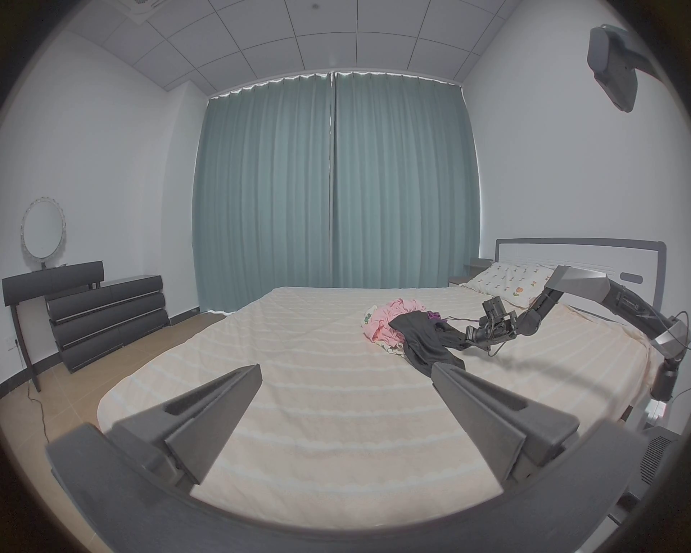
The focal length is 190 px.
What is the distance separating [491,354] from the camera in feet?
1.589

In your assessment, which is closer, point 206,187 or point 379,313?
point 379,313

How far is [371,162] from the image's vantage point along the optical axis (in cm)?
169.8

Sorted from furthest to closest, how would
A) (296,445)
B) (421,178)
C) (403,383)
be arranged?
1. (421,178)
2. (403,383)
3. (296,445)

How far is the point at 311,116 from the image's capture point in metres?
1.622

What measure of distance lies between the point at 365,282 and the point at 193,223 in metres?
2.131

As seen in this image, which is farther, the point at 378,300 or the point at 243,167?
the point at 243,167

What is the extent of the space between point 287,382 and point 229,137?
257.6cm

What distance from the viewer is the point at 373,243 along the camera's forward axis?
1.818 m

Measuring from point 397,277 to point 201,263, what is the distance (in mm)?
2264

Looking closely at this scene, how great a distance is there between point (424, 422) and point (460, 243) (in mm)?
1980

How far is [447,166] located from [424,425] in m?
2.239

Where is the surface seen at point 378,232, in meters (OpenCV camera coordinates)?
(0.331, -0.434, 1.800)

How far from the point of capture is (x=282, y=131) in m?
1.653

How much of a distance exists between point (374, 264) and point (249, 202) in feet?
4.818

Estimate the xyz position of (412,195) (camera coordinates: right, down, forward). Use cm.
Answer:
(68.5, -81.5, 173.6)

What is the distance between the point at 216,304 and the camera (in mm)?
1970

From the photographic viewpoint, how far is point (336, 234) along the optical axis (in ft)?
5.944

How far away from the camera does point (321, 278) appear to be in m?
1.868

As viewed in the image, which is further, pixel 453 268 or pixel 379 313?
pixel 453 268

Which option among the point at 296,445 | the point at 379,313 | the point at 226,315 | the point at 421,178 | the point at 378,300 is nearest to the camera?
the point at 296,445

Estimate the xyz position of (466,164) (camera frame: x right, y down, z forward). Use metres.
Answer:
(1.359, -1.246, 1.652)

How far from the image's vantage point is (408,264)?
1.842 metres
